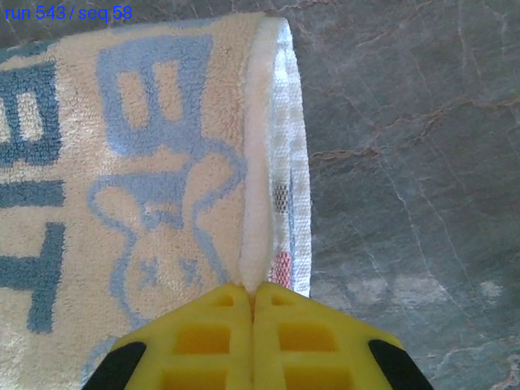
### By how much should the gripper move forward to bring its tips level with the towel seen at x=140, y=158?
35 mm

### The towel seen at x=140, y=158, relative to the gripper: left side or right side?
Left

